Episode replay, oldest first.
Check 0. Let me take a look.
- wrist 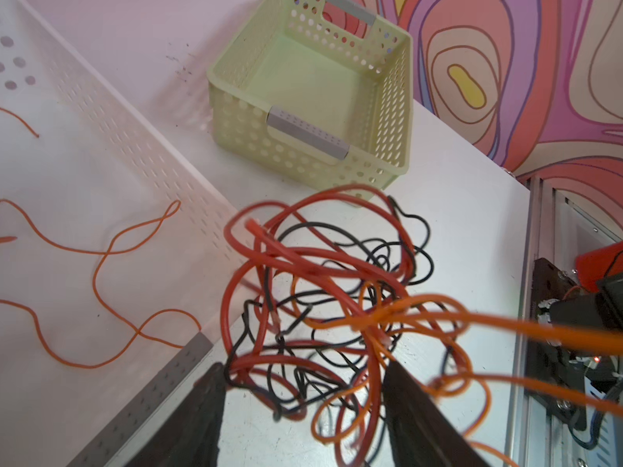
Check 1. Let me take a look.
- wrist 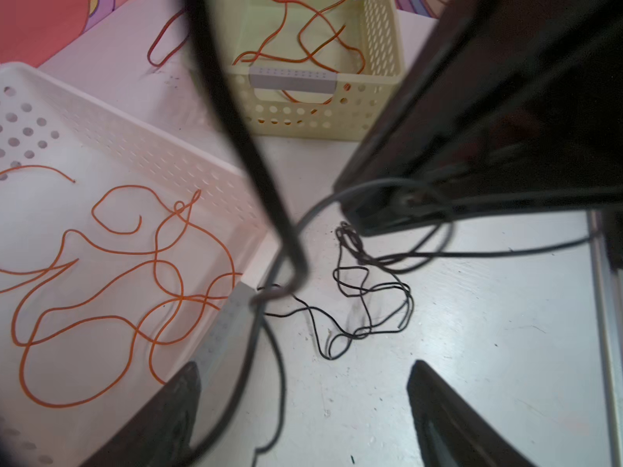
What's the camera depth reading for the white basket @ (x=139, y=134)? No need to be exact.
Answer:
Around 0.21 meters.
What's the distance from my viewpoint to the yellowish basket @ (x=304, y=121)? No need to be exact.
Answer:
Around 0.29 meters.
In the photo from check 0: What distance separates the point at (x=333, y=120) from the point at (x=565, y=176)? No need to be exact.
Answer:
Around 0.47 meters.
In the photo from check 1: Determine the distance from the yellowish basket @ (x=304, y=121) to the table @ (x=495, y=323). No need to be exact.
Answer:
Around 0.26 meters.
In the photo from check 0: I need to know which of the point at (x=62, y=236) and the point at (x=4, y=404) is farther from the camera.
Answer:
The point at (x=62, y=236).
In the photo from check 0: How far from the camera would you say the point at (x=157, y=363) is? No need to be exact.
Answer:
Around 0.19 meters.
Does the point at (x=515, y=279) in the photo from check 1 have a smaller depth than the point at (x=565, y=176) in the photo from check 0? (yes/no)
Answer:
Yes.
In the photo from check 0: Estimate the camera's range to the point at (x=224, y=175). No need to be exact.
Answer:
Around 0.29 meters.
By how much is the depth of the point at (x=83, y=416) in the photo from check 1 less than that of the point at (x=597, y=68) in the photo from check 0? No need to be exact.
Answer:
0.21 meters.
